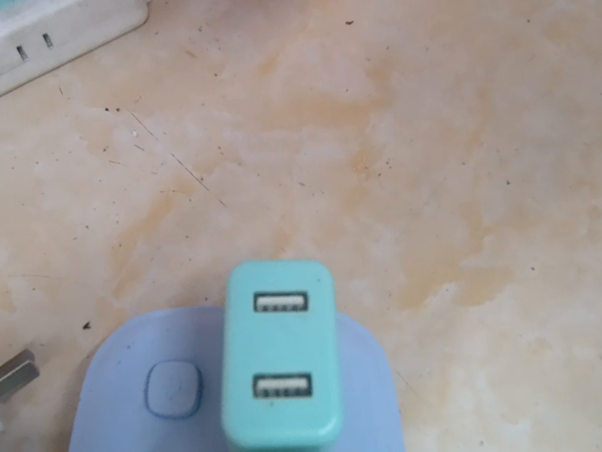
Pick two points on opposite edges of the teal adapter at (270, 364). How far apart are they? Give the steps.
Physical size ≈ 2.5 cm
Endpoints: (223, 364), (338, 364)
Size in the image = 338 - 223 = 115 px
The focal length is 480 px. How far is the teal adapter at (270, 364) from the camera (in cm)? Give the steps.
Depth = focal length × physical size / size in the image = 480 × 2.5 / 115 = 10.4 cm
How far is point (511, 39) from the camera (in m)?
0.255
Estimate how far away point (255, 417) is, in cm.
9.7
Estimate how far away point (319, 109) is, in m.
0.232
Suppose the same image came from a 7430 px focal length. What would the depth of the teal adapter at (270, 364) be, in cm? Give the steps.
Depth = focal length × physical size / size in the image = 7430 × 2.5 / 115 = 161.5 cm
